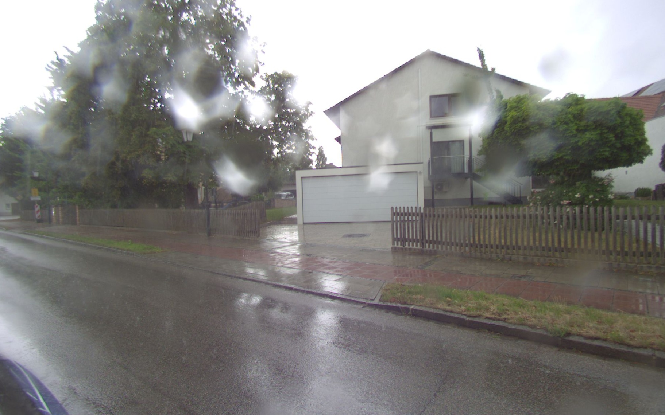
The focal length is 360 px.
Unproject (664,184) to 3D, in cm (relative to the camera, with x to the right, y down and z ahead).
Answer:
(1906, -128, 2149)

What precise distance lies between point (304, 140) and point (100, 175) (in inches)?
464

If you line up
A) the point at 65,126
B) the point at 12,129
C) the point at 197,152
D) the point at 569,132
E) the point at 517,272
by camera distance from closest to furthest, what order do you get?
the point at 517,272
the point at 569,132
the point at 197,152
the point at 65,126
the point at 12,129

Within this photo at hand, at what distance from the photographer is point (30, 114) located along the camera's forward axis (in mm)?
39083

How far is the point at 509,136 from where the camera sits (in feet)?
35.7

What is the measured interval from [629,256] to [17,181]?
46709 millimetres

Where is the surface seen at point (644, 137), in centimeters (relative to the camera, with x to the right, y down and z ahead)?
(843, -184, 1010)

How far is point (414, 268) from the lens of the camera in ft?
29.5

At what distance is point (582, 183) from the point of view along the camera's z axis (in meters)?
10.2

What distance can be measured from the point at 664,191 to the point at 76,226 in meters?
37.1

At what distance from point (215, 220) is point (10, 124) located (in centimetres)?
3820

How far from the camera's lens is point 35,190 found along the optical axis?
30120 mm

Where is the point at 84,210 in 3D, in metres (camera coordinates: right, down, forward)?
(-17.20, 0.19, 24.71)

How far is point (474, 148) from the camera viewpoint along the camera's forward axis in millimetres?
21821

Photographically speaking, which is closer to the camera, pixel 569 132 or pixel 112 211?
pixel 569 132

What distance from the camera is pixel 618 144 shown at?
9839 millimetres

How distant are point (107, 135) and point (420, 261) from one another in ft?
66.6

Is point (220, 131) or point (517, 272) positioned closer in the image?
point (517, 272)

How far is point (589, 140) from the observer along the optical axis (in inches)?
373

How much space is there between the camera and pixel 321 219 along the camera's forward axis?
1758 cm

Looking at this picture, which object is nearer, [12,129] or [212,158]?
[212,158]

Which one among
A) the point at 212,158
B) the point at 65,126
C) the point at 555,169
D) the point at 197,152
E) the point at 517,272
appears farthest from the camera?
the point at 65,126

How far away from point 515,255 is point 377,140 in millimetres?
16033
